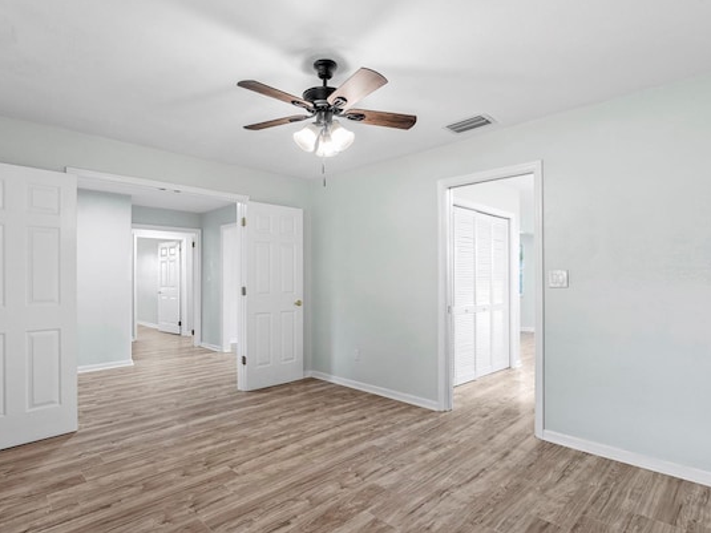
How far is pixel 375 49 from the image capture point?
7.36ft

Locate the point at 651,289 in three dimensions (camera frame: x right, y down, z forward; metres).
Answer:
(1.96, 0.15, 2.82)

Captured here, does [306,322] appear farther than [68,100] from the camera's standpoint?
Yes

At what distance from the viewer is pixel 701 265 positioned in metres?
2.65

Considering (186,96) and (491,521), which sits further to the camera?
(186,96)

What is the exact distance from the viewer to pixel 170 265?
917cm

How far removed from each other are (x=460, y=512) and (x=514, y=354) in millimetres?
3938

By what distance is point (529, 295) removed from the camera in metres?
10.3

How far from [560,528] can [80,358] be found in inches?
227

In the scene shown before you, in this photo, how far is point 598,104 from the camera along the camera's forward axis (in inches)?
119

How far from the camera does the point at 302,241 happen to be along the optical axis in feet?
16.5

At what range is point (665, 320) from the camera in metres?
2.77

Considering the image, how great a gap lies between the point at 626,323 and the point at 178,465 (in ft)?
10.6

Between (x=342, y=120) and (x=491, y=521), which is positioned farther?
(x=342, y=120)

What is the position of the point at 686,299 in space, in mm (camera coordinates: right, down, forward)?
(2083, 210, 2697)

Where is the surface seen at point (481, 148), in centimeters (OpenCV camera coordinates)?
(110, -104, 366)

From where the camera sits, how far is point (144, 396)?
4283 mm

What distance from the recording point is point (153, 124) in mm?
3239

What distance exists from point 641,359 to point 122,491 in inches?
135

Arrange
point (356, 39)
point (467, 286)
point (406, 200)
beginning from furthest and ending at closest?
1. point (467, 286)
2. point (406, 200)
3. point (356, 39)

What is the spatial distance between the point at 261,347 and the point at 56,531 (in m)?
2.65

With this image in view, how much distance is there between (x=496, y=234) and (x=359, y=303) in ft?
7.41

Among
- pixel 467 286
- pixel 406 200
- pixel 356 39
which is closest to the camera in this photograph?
pixel 356 39
